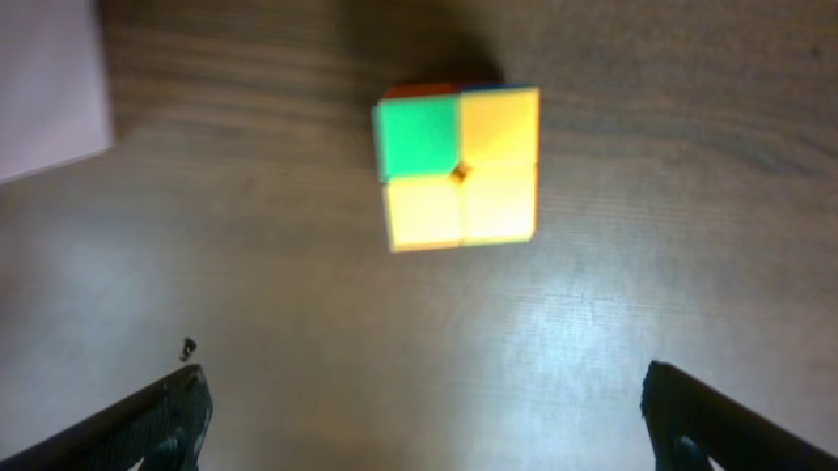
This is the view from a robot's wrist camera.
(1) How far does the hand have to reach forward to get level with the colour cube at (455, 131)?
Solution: 2.6 in
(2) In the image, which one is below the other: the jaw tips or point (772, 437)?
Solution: Point (772, 437)
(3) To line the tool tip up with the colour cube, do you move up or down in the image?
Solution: Up
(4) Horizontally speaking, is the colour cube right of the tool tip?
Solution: Yes
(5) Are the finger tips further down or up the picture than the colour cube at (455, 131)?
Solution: Down
